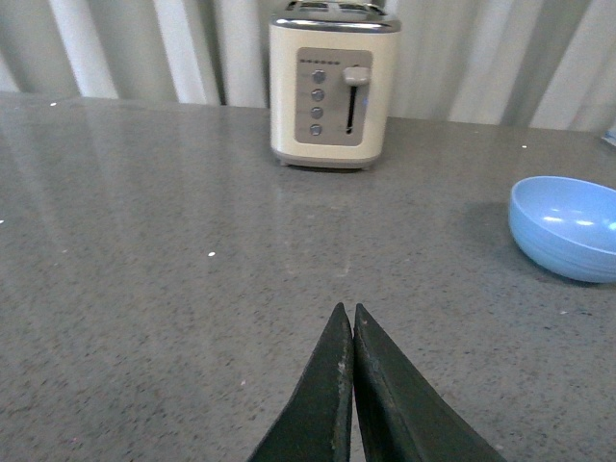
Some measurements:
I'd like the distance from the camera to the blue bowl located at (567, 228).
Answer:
Close to 0.405 m.
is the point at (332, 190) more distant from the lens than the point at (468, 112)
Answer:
No.
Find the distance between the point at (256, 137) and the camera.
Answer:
The depth is 0.621 m.
